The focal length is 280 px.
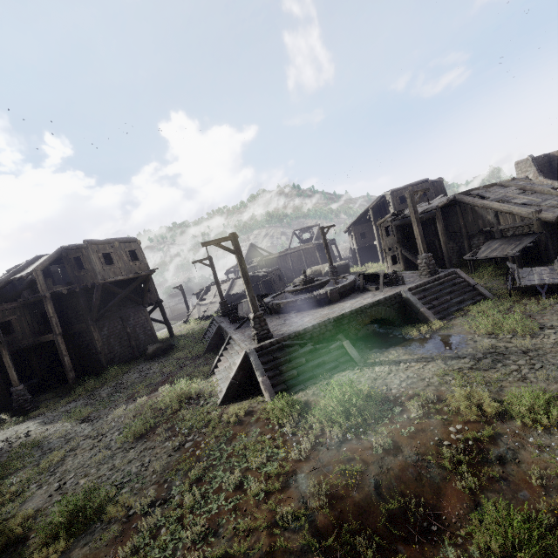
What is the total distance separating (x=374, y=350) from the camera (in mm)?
11672

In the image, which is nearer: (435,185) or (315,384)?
(315,384)

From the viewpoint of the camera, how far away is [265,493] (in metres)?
6.04

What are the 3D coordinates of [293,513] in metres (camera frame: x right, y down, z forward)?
(0.28, 4.50, 5.36)

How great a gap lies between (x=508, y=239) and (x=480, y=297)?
325 inches

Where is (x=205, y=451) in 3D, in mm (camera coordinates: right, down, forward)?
(-2115, 4942, 8008)

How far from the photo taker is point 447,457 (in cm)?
599

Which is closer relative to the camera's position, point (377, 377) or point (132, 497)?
point (132, 497)

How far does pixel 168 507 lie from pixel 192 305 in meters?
56.0

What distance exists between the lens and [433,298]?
13.5 metres

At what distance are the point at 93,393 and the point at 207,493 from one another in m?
14.0

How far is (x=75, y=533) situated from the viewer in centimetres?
630

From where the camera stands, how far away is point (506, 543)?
421 centimetres

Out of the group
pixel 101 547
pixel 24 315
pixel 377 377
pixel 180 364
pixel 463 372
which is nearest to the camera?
pixel 101 547

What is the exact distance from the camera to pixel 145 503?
6656 mm

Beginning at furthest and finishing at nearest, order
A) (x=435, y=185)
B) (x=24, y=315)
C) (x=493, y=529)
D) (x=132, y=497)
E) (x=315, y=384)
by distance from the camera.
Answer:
(x=435, y=185), (x=24, y=315), (x=315, y=384), (x=132, y=497), (x=493, y=529)

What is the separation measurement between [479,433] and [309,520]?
4109mm

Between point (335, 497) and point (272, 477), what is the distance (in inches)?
62.0

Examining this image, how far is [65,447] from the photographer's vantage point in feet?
35.2

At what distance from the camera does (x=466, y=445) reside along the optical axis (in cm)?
607

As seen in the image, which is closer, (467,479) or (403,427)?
(467,479)

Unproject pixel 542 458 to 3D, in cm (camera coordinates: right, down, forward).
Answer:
(510, 347, 540)

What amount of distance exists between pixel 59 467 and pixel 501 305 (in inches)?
727
